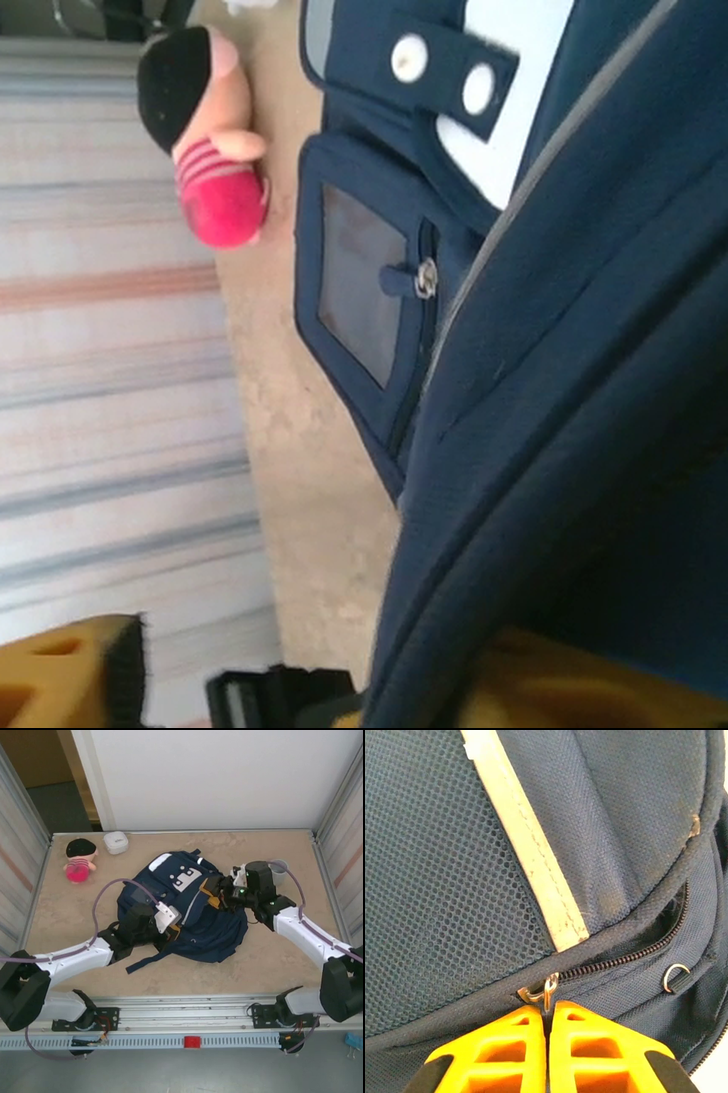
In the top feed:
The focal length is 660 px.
Prompt: In the wrist view, how should the gripper be shifted to sit in line with the backpack at (554, 508)? I need it in millimeters. Tell me briefly.
Response: Shift it 23mm to the right and 38mm up.

